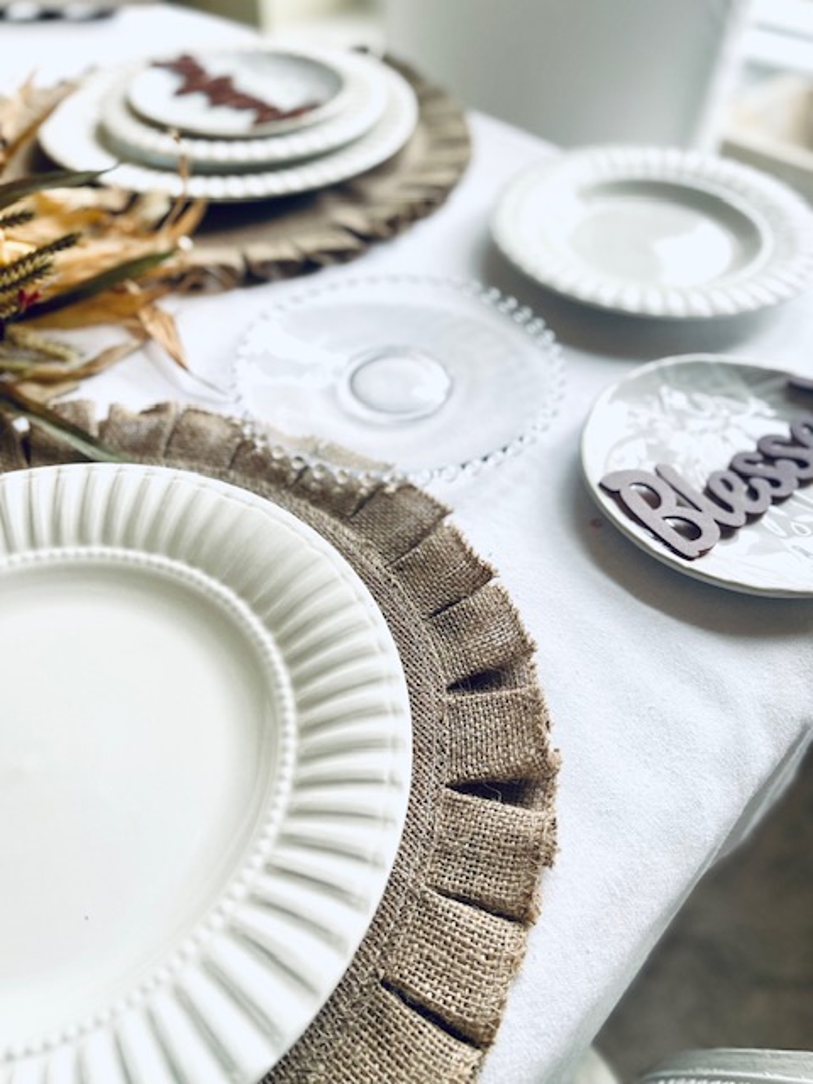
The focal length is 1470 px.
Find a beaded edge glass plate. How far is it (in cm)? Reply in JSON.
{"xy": [398, 376], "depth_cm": 88.6}
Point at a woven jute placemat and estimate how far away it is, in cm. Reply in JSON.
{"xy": [337, 205], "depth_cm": 102.9}
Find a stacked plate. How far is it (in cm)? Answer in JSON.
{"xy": [236, 122], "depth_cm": 103.5}
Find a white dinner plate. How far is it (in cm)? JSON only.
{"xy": [221, 188], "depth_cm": 99.4}
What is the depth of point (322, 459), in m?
0.831
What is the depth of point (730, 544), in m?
0.797
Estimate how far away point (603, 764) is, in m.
0.740
